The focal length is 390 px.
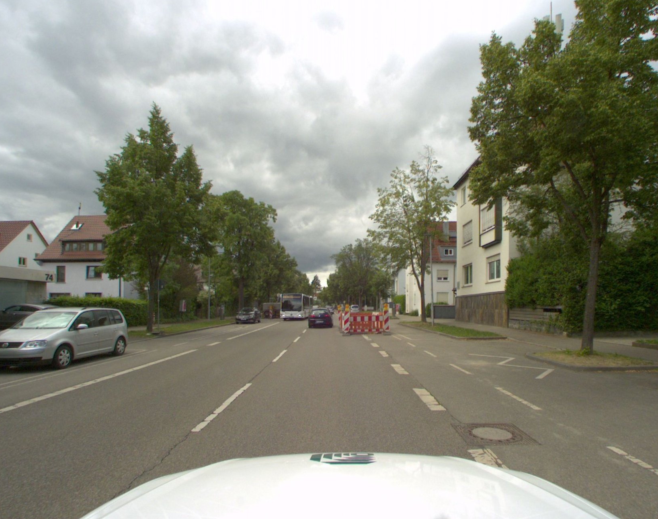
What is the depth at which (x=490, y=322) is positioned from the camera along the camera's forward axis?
23.8 metres

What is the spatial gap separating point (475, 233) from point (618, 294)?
1238 cm

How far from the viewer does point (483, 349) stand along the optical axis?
1296 cm

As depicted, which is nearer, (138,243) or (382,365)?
(382,365)

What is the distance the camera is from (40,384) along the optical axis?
807 cm

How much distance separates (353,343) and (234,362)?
20.8 feet

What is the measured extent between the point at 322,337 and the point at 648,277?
560 inches

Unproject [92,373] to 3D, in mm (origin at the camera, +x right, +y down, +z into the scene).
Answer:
(-5832, 2771, 9459)

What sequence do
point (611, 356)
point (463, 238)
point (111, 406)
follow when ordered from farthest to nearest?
point (463, 238)
point (611, 356)
point (111, 406)

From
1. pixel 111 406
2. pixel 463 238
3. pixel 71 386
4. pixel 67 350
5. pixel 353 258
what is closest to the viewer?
pixel 111 406

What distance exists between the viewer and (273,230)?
48.9m

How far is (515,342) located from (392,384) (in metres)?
10.2

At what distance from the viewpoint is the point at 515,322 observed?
2055cm

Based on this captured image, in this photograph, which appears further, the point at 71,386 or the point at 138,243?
the point at 138,243

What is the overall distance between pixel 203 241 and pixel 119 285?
2480cm

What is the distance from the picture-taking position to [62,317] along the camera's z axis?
35.9 ft

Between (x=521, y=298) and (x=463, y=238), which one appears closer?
(x=521, y=298)

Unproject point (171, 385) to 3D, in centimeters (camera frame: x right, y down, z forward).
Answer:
(-318, 251, 769)

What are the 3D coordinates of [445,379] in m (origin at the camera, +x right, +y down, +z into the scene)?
(2.43, 2.45, 7.81)

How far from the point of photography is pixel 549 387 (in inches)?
264

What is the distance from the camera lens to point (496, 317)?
75.4ft

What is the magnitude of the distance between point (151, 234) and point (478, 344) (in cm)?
1654

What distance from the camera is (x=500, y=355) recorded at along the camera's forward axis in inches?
453
